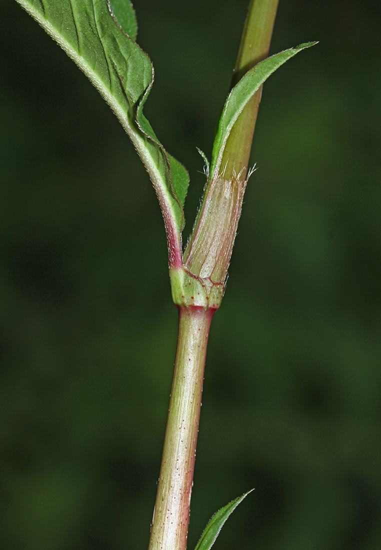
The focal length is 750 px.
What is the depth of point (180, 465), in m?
0.09
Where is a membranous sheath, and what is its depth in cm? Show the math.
Location: (209, 246)
Edges: (192, 304), (231, 179)
Size in pixels = √((231 − 192)² + (304 − 179)²) = 131 px
Physical size ≈ 1.6 cm
Depth = focal length × physical size ÷ size in pixels = 750 × 1.6 ÷ 131 = 9.2 cm
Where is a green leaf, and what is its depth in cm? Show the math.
Location: (244, 98)
Edges: (210, 178), (309, 42)
Size in pixels = √((309 − 210)² + (178 − 42)²) = 168 px
Physical size ≈ 1.8 cm
Depth = focal length × physical size ÷ size in pixels = 750 × 1.8 ÷ 168 = 8.0 cm
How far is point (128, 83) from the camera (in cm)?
8.4
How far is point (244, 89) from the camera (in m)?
0.08
